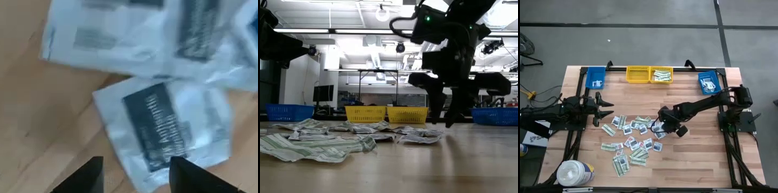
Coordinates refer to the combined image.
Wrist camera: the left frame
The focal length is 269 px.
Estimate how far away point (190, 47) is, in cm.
11.5
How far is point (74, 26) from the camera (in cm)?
10.6
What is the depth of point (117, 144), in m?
0.12
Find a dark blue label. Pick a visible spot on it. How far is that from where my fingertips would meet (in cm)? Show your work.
Where the fingertips would meet: at (140, 165), depth ~ 10.9 cm
Dark blue label: at (164, 129), depth ~ 11.8 cm
Ahead = object depth - fingertip depth = 11.8 - 10.9 = 0.9 cm
Right of the fingertips ~ 1.1 cm
Down from the fingertips ~ -1.5 cm
Distance = sqrt(ahead**2 + right**2 + down**2) = sqrt(0.9**2 + 1.1**2 + (-1.5)**2) = 2.1 cm
